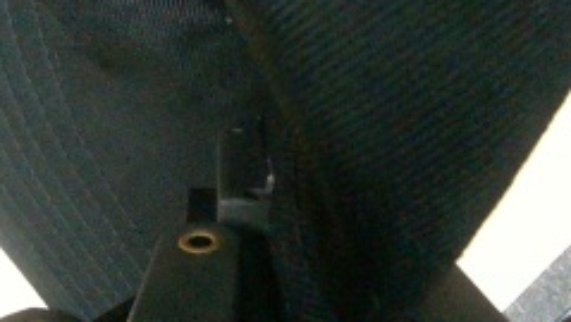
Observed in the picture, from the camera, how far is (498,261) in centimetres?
31.3

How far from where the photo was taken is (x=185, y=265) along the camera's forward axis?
71mm

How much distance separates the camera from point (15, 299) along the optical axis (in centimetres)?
24.7

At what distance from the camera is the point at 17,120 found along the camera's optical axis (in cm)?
15.3

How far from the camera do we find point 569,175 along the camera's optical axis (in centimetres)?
31.8

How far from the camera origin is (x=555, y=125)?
31.2 centimetres

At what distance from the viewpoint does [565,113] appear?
1.025ft

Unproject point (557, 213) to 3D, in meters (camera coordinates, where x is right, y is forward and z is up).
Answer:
(0.153, 0.320, -0.029)

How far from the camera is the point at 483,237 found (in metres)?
0.310

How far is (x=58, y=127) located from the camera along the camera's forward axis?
0.155 metres

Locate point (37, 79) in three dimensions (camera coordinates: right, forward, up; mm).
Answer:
(-77, 152, 25)

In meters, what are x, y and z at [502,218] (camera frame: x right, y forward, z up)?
(0.120, 0.311, -0.032)
